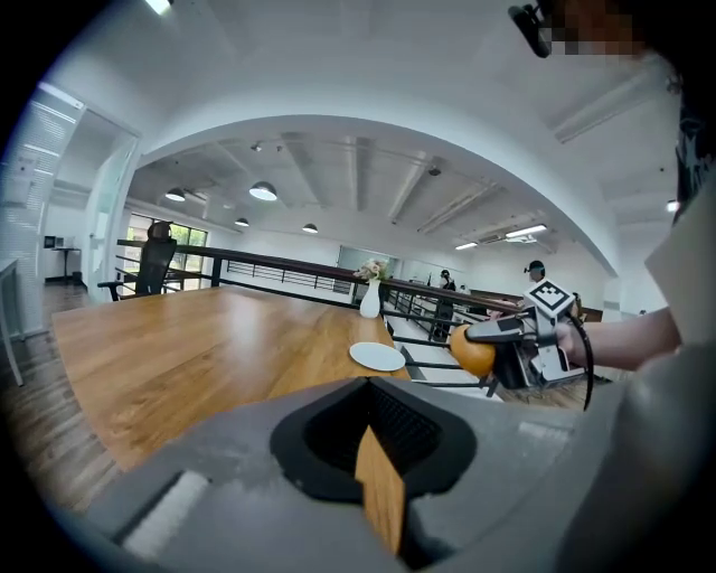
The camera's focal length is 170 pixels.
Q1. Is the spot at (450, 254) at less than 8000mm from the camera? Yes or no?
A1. Yes

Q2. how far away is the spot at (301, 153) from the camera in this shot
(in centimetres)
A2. About 319.2cm

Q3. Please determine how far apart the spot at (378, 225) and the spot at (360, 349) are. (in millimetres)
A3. About 5868mm

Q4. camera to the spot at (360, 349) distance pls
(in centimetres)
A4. About 47.6cm

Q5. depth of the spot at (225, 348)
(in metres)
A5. About 0.319m

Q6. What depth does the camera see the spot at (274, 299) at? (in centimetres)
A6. About 87.5cm

